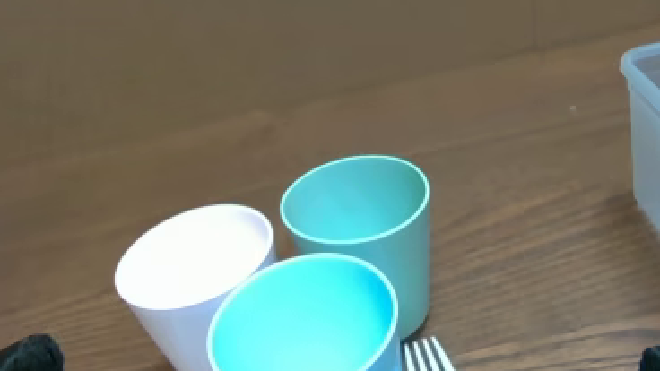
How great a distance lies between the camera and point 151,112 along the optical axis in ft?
1.994

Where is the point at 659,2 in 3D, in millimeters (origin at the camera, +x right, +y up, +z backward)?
(343, 190, -582)

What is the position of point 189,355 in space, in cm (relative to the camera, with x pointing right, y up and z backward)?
(-6.6, -8.0, -28.0)

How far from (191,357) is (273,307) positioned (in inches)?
2.08

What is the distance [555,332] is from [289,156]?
0.938 ft

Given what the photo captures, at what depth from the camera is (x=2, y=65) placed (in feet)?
1.879

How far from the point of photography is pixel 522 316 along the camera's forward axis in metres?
0.313

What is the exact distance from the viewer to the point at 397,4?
566 millimetres

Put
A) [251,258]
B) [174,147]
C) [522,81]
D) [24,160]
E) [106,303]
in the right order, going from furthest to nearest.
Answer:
[24,160] > [174,147] > [522,81] > [106,303] > [251,258]

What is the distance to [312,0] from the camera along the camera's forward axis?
0.559 metres

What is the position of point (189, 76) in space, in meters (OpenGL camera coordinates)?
(-0.142, 0.111, -0.590)

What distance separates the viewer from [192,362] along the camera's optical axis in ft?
0.927

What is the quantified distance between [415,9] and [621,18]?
8.71 inches

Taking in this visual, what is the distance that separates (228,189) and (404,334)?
0.233m

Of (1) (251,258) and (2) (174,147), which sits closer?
(1) (251,258)

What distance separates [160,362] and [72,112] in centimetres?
35.5

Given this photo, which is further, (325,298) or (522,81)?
(522,81)

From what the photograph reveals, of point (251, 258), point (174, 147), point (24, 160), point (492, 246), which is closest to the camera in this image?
point (251, 258)

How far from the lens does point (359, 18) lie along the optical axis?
0.571 m

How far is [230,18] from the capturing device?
56.3 cm

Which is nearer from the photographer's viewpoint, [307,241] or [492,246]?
[307,241]

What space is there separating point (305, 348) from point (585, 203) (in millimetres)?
218

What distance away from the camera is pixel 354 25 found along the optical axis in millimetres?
574
